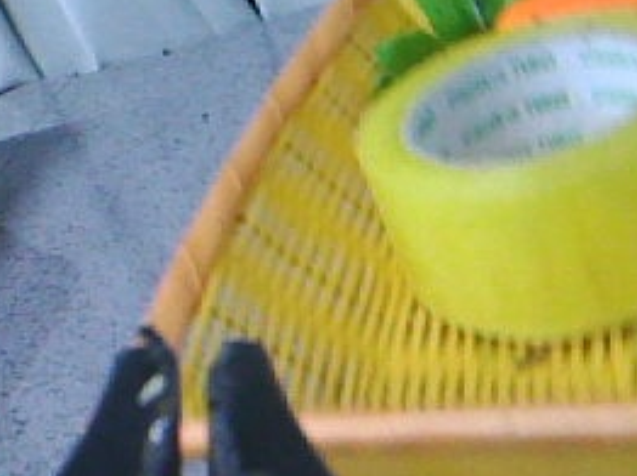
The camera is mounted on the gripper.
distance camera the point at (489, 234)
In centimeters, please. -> 34.6 cm.
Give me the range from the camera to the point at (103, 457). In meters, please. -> 0.090 m.
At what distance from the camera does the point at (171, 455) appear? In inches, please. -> 3.6 in.
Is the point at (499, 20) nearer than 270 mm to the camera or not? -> No.
